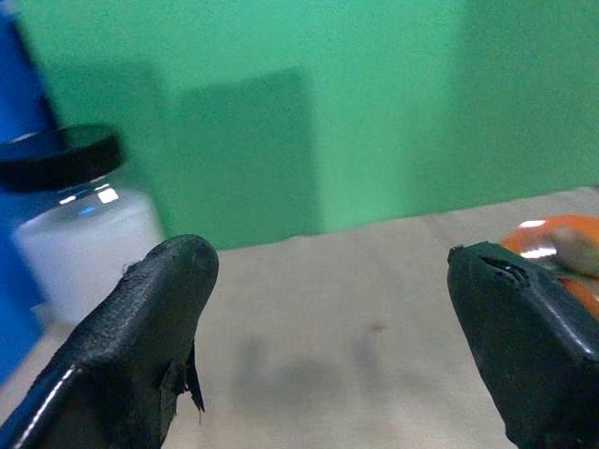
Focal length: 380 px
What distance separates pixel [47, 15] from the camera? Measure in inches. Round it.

About 12 in from the camera.

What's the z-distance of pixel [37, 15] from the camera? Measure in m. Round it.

Depth: 0.31 m.

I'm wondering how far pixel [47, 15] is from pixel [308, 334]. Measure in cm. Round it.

~34 cm

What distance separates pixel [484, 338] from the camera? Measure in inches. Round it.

It's 3 in away.

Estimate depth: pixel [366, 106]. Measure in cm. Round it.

It's roughly 39 cm from the lens.

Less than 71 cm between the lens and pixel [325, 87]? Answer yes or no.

yes

